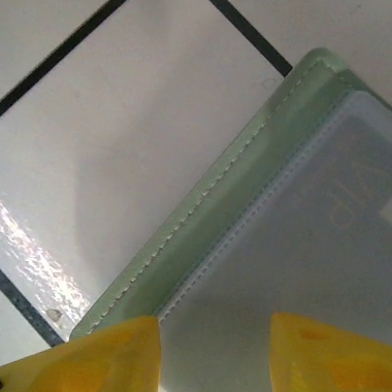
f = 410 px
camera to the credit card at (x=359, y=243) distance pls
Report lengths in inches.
4.0
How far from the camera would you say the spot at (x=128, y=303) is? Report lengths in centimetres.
10.7
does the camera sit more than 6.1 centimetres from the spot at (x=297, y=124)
yep
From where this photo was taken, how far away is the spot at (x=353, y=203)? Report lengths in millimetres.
102
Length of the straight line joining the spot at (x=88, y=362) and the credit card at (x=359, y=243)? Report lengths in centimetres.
6.9
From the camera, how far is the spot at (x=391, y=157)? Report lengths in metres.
0.102
